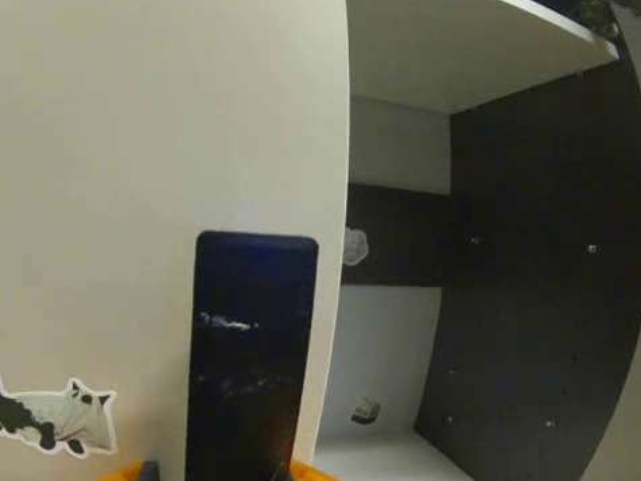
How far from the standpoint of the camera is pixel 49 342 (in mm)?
113

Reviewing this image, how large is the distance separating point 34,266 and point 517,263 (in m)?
0.388

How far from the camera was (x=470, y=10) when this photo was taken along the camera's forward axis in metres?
0.235

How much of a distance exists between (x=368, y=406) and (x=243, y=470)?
16.23 inches

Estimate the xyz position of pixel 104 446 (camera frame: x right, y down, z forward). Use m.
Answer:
(-0.071, 0.082, 0.119)

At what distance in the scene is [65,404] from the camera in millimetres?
114

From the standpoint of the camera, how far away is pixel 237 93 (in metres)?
0.129

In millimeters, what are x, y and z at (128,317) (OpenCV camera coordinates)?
(-58, 27, 121)

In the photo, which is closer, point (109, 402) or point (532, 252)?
point (109, 402)

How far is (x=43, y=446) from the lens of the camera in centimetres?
11.1

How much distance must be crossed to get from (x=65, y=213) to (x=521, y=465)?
41.2 centimetres

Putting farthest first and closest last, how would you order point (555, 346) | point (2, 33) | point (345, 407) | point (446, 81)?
point (345, 407) → point (446, 81) → point (555, 346) → point (2, 33)

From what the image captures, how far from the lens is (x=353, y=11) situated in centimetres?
25.9

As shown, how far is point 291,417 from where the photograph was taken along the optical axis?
120mm

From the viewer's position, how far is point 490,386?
388mm

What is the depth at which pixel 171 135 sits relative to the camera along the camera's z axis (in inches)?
4.85

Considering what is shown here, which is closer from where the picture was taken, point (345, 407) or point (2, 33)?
point (2, 33)

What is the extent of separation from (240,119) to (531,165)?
32.9 centimetres

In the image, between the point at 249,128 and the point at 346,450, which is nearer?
the point at 249,128

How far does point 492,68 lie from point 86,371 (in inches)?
14.96

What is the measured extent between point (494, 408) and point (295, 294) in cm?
35.7

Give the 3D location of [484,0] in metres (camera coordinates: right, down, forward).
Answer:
(0.115, -0.169, 0.220)

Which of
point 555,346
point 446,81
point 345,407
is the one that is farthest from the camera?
point 345,407
